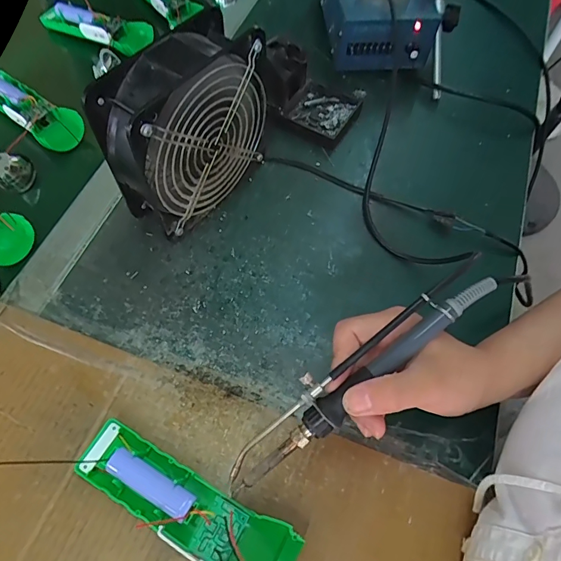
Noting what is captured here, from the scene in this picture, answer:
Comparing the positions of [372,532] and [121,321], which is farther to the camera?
[121,321]

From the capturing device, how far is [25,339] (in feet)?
1.099

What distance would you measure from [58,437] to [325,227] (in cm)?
28.6

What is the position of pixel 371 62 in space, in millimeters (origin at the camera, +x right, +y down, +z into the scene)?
(91, -216, 424)

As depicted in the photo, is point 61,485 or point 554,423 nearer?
point 554,423

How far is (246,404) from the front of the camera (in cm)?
32.9

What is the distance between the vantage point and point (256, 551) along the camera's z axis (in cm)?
26.2

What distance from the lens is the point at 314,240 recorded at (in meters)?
0.403

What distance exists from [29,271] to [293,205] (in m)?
0.249

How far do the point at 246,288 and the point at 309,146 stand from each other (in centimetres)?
16.8

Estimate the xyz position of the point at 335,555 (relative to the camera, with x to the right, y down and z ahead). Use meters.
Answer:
(0.037, 0.185, 0.281)

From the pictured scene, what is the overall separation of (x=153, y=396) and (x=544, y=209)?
110.8cm

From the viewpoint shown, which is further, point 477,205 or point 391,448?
point 477,205

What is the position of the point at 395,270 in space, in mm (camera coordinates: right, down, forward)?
(107, -9, 394)

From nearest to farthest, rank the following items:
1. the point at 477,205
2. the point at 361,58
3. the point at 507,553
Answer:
1. the point at 507,553
2. the point at 361,58
3. the point at 477,205

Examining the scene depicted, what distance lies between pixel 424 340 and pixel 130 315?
240 mm

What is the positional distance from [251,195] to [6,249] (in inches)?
9.10

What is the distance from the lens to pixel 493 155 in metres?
0.466

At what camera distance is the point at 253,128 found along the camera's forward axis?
37.5 centimetres

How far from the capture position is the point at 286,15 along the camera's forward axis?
477 mm

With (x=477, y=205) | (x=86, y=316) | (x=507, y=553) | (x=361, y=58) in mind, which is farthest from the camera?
(x=477, y=205)

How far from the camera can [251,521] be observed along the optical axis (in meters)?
0.270

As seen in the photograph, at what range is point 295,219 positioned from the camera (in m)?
0.411
